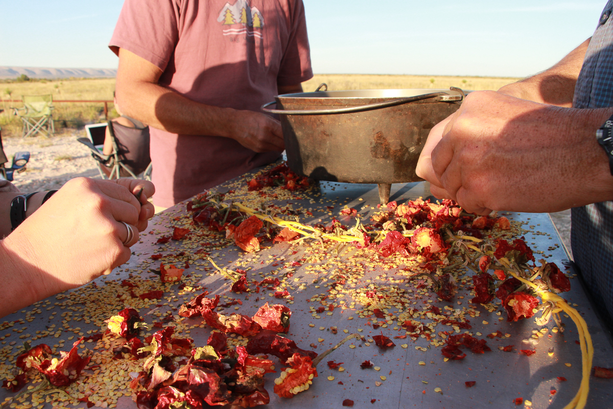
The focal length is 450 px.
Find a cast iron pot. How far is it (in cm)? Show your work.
Position in the image: (361, 132)
Opposite edges: (285, 139), (458, 106)
Span in pixels = sqrt((458 - 285)**2 + (139 - 106)**2) = 176 px
Real span ~ 30.0 cm
Depth = focal length * real span / span in pixels = 450 * 30.0 / 176 = 76.7 cm
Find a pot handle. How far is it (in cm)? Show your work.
Position in the image: (364, 107)
Opposite edges: (261, 109), (464, 94)
Span in pixels = sqrt((464 - 261)**2 + (109 - 94)**2) = 204 px
Real span ~ 31.9 cm
Depth = focal length * real span / span in pixels = 450 * 31.9 / 204 = 70.4 cm
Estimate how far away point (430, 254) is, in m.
0.626
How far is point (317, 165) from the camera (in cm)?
82.0
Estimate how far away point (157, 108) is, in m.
1.021
